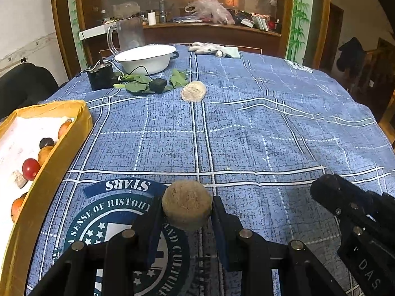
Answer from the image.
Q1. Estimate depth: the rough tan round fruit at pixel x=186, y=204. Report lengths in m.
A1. The depth is 0.099 meters.

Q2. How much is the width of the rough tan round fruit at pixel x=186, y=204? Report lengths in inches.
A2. I'd estimate 1.2 inches.

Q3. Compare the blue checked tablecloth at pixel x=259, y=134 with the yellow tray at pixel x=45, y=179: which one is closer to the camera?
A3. It looks like the yellow tray is nearer.

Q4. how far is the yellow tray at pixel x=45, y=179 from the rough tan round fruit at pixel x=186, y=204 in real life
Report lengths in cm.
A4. approx 15.6 centimeters

